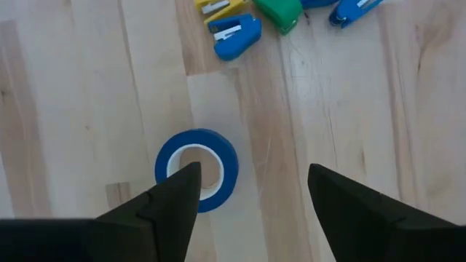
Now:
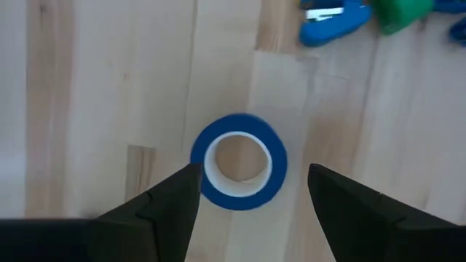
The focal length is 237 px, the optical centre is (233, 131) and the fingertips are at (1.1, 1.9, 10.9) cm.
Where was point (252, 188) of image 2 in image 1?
[212, 190]
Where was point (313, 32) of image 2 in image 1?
[223, 49]
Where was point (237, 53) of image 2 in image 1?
[173, 83]
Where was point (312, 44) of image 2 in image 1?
[228, 58]
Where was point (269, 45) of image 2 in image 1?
[197, 68]
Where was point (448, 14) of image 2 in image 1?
[321, 7]
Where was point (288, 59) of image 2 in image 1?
[215, 75]
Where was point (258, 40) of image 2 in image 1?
[186, 67]
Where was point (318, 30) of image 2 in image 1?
[226, 46]
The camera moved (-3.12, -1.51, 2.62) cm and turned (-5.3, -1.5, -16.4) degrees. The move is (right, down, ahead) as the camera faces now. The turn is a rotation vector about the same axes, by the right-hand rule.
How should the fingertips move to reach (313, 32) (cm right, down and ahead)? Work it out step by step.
Match in image 1: (223, 49)
Lens distortion: small
Corrected for the turn = (223, 49) rotated by (5.3, 1.5, 16.4) degrees = (257, 25)
Parallax in x = 257 - 313 = -56 px
Pixels from centre = 257 - 233 = 24 px
Depth = (focal length * move right - pixels from centre * move ahead) / parallax = (237 * (-3.12) - 24 * 2.62) / (-56) = (-739.44 - 62.88) / (-56) = -802.32 / (-56) = 14.3 cm
Right of the camera = (x - centre x) * depth / focal length = (313 - 233) * 14.3 / 237 = 4.8 cm
Down from the camera = (y - centre y) * depth / focal length = (32 - 131) * 14.3 / 237 = -6.0 cm
From the fingertips = (right, down, depth) - fingertips = (4.8, -6.0, 14.3) - (1.1, 1.9, 10.9) = (3.7, -7.9, 3.4) cm
Between the fingers? no
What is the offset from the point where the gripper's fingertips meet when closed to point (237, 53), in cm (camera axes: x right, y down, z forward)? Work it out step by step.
Match in image 1: (173, 83)
Lens distortion: small
Corrected for the turn = (173, 83) rotated by (5.3, 1.5, 16.4) degrees = (197, 46)
Parallax in x = 197 - 237 = -40 px
Pixels from centre = 197 - 233 = -36 px
Depth = (focal length * move right - pixels from centre * move ahead) / parallax = (237 * (-3.12) - (-36) * 2.62) / (-40) = (-739.44 - (-94.32)) / (-40) = -645.12 / (-40) = 16.1 cm
Right of the camera = (x - centre x) * depth / focal length = (237 - 233) * 16.1 / 237 = 0.3 cm
Down from the camera = (y - centre y) * depth / focal length = (53 - 131) * 16.1 / 237 = -5.3 cm
From the fingertips = (right, down, depth) - fingertips = (0.3, -5.3, 16.1) - (1.1, 1.9, 10.9) = (-0.8, -7.2, 5.2) cm
Between the fingers? no
